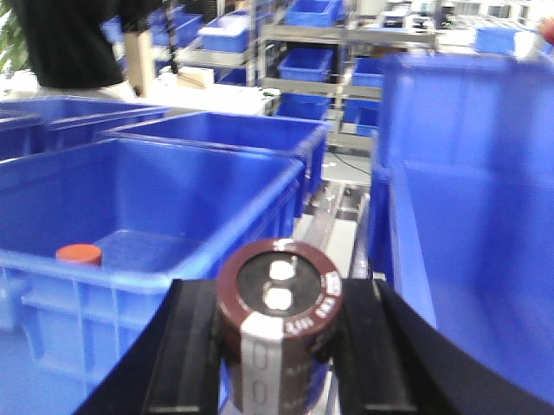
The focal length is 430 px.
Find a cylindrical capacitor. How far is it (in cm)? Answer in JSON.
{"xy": [279, 316], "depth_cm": 9.1}
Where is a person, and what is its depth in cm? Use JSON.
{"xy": [69, 39], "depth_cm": 152.3}
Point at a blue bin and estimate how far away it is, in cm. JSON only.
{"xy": [157, 194], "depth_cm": 70.1}
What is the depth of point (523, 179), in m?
0.569
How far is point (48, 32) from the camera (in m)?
1.501
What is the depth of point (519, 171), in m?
0.575
